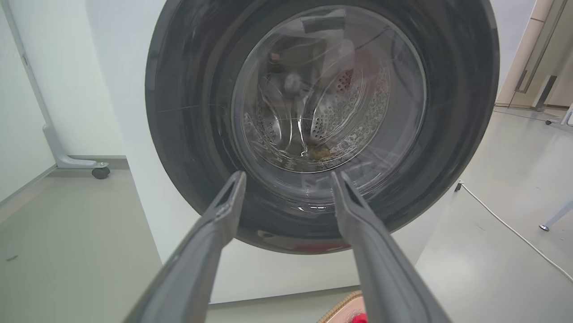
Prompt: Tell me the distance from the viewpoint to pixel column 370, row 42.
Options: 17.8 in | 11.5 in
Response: 11.5 in

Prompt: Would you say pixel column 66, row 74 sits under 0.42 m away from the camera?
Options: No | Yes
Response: No

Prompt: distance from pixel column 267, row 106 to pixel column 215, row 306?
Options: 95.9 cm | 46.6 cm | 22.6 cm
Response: 46.6 cm

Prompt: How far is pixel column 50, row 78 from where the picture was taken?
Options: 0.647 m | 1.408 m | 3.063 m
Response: 0.647 m

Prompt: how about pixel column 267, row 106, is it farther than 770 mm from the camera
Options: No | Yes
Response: No

